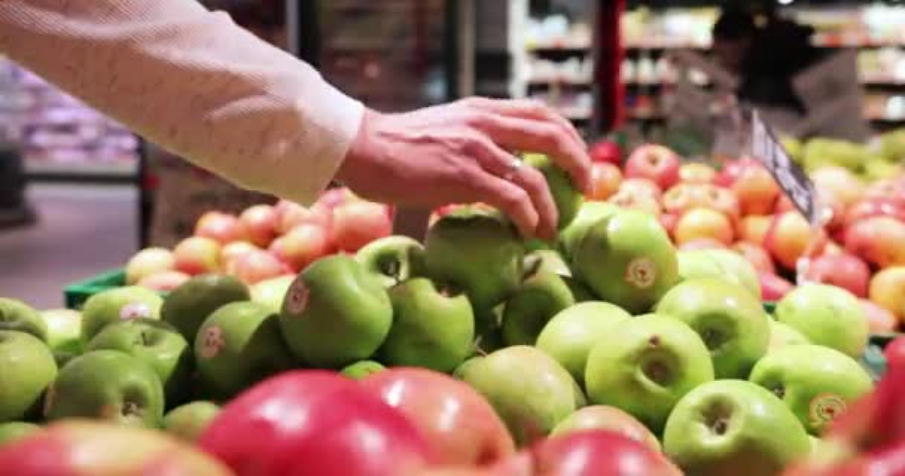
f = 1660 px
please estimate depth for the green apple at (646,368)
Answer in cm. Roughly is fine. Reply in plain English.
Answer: The green apple at (646,368) sits 95 centimetres from the camera.
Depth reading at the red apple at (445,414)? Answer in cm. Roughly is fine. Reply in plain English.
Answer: The red apple at (445,414) is at a depth of 78 centimetres.
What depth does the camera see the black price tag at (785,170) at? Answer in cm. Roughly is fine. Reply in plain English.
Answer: The black price tag at (785,170) lies at roughly 134 centimetres from the camera.
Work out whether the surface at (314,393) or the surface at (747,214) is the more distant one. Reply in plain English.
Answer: Seen from the camera, of the surface at (314,393) and the surface at (747,214) the further one is the surface at (747,214).
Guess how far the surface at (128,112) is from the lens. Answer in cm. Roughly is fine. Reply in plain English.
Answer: The camera depth at the surface at (128,112) is 97 centimetres.
